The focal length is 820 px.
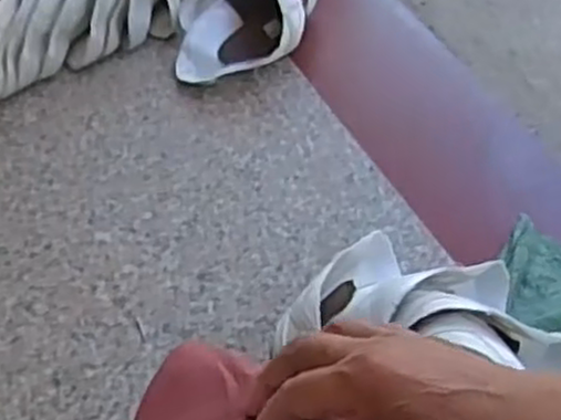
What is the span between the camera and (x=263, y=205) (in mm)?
1109

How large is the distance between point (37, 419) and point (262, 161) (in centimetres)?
42.9

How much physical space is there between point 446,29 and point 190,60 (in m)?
0.433

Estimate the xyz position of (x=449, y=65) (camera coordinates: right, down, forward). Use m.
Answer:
(0.274, -0.234, 1.297)

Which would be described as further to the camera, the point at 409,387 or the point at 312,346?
the point at 312,346

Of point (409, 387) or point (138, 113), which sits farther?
point (138, 113)

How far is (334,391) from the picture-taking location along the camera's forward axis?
0.355m

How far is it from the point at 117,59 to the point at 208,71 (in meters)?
0.156

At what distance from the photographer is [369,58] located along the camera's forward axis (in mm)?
1417

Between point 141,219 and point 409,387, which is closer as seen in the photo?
point 409,387

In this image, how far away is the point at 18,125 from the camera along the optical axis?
125.3 centimetres

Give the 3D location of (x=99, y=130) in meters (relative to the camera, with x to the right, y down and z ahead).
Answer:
(-0.254, -0.115, 1.227)

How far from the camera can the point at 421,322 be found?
2.660ft

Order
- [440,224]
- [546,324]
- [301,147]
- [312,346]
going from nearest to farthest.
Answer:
1. [312,346]
2. [546,324]
3. [301,147]
4. [440,224]

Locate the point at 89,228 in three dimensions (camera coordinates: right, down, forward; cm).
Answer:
(-24.3, 2.2, 112.1)

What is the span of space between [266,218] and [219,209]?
64 millimetres

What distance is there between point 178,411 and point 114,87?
90.4cm

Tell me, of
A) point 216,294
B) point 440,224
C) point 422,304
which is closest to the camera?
point 422,304

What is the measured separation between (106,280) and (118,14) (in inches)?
18.11

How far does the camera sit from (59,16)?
1.290 m

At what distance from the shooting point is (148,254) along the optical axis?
1080 mm

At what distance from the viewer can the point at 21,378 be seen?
39.04 inches

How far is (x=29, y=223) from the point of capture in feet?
3.737
